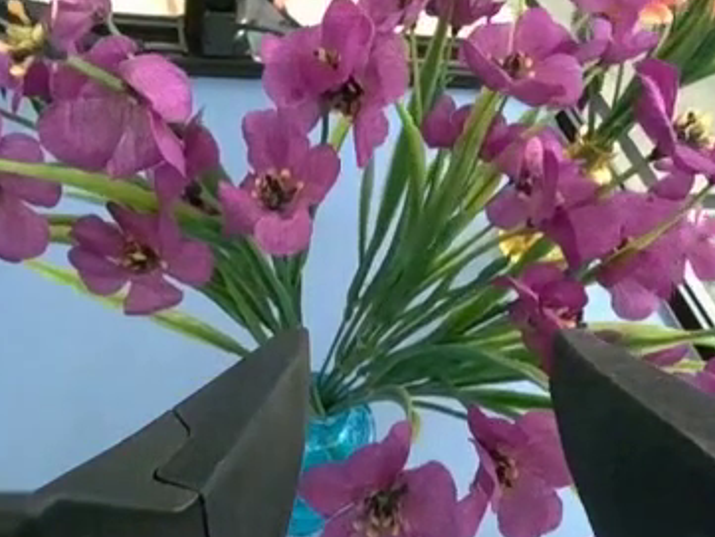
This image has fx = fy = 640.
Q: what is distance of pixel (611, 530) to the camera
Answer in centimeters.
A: 8.5 cm
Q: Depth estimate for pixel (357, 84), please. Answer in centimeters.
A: 14.8 cm
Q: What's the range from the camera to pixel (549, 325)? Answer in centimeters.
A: 16.8 cm
